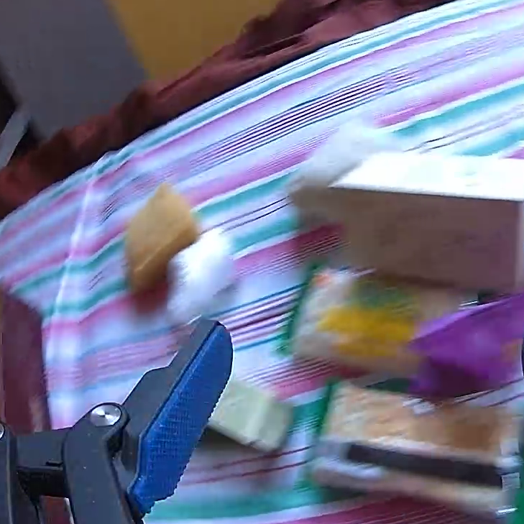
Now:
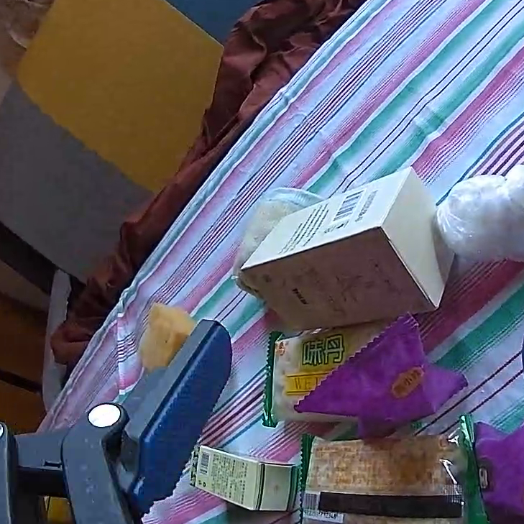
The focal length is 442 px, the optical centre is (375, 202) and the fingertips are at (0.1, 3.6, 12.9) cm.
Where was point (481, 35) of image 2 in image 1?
out of view
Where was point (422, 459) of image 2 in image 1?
[490, 427]
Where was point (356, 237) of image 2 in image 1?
[490, 201]
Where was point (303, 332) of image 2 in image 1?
[351, 271]
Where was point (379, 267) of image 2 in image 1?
[499, 237]
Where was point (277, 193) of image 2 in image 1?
[364, 128]
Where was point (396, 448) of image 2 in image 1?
[458, 411]
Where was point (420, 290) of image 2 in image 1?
[514, 272]
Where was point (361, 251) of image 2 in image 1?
[490, 215]
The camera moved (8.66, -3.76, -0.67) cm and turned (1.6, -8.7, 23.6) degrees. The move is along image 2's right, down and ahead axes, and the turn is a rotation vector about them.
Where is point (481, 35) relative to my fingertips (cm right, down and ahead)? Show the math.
In image 1: out of view, so can't triangulate
Estimated depth ≈ 29.9 cm
Right of the camera ≈ 7.7 cm
Down from the camera ≈ -12.1 cm
From the fingertips = (right, down, depth) - fingertips = (7.7, -12.1, 29.9) - (0.1, 3.6, 12.9) = (7.6, -15.7, 17.0) cm
Between the fingers? no
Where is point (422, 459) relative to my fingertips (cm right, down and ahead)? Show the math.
In image 1: (490, 427)
Lens distortion: too large to triangulate
Estimated depth ≈ 16.1 cm
Right of the camera ≈ 1.9 cm
Down from the camera ≈ 10.7 cm
From the fingertips = (right, down, depth) - fingertips = (1.9, 10.7, 16.1) - (0.1, 3.6, 12.9) = (1.8, 7.1, 3.2) cm
Between the fingers? no
